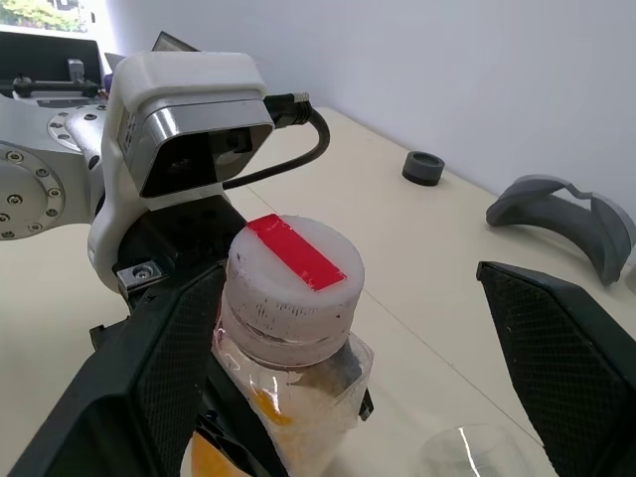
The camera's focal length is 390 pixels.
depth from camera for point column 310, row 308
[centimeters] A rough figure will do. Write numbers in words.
Ten centimetres.

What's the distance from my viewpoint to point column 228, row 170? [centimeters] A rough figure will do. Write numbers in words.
Sixteen centimetres.

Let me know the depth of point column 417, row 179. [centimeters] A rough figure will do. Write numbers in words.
Sixty-four centimetres.

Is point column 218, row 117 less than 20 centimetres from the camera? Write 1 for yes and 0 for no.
1

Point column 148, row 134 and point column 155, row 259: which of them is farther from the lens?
Point column 155, row 259.

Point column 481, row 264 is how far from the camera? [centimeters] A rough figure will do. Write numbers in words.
Ten centimetres.

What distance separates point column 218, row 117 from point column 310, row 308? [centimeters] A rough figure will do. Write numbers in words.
Six centimetres.

